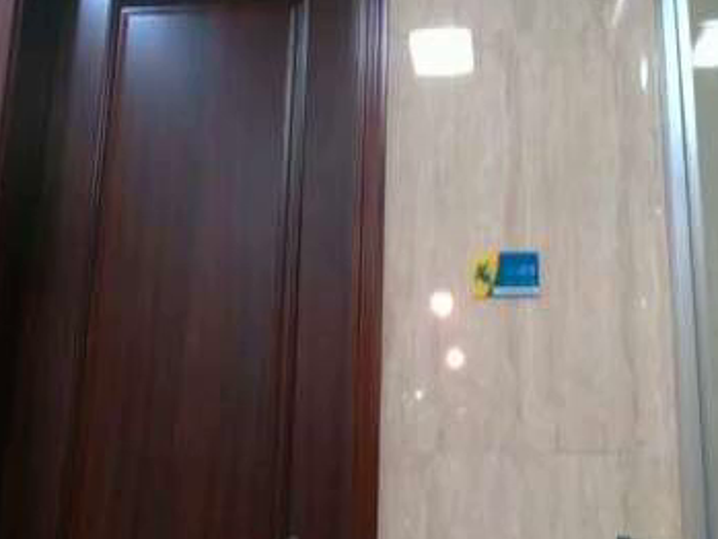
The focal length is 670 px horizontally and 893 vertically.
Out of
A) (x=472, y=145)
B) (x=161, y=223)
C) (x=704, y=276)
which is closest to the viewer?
(x=704, y=276)

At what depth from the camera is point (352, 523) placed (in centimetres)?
105.4

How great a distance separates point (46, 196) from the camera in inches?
55.43

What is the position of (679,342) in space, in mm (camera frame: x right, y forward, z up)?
(524, 1042, -87)

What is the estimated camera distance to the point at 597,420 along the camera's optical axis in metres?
1.042

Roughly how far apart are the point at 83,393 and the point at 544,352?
2.791ft

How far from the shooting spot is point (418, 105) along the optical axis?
1224 mm

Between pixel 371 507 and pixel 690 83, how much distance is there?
0.761 metres

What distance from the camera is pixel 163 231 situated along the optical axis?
135.3 centimetres

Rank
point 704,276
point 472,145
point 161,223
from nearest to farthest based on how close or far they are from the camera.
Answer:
1. point 704,276
2. point 472,145
3. point 161,223

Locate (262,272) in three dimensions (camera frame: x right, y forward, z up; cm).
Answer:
(-17.5, 129.7, -0.5)

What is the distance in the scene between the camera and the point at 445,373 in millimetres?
1103

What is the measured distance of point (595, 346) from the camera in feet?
3.514

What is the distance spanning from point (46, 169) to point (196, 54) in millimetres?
344

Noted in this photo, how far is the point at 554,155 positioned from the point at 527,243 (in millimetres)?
132

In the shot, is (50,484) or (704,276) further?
(50,484)

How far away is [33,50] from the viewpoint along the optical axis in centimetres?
142.3

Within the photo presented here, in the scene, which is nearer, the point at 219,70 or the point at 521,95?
the point at 521,95

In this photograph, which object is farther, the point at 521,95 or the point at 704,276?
the point at 521,95

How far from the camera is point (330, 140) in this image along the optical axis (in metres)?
1.331

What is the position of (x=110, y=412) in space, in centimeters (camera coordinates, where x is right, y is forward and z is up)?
(-45.5, 128.8, -20.0)

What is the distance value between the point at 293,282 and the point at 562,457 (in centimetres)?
54.6

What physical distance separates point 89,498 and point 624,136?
3.529ft
